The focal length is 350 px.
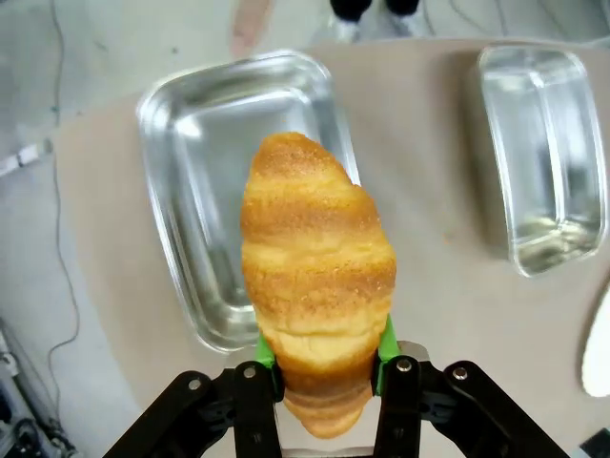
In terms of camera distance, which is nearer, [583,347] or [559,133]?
[559,133]

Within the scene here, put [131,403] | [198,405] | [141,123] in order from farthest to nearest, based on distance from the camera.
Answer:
[131,403]
[141,123]
[198,405]

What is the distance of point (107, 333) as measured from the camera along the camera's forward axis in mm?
272

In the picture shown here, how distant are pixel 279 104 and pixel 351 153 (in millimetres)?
71

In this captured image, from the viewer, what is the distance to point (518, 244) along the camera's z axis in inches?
10.95

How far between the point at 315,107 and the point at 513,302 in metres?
0.260

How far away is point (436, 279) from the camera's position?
28.3 centimetres

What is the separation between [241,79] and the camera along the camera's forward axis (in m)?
0.217

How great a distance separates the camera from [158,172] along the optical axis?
0.209 metres

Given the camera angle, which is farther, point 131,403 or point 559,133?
point 131,403

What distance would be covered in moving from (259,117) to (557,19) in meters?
1.722

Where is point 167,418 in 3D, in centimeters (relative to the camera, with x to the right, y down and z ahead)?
(-4.1, 5.5, 8.8)

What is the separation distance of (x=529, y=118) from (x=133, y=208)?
0.360 meters

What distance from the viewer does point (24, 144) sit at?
3.305 ft

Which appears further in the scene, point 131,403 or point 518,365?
point 131,403

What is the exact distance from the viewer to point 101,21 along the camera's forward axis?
3.144 feet

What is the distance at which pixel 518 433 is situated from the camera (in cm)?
6.9

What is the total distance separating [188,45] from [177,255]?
1.090 m

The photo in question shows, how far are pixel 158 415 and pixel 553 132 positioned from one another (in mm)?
372

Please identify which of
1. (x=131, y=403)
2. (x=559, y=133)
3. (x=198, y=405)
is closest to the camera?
(x=198, y=405)

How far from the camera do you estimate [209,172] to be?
0.823 ft

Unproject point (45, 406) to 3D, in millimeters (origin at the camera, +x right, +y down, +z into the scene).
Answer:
(-1279, 850, 1202)

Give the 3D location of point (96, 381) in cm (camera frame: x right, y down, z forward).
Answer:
(-89.1, 62.9, 120.1)
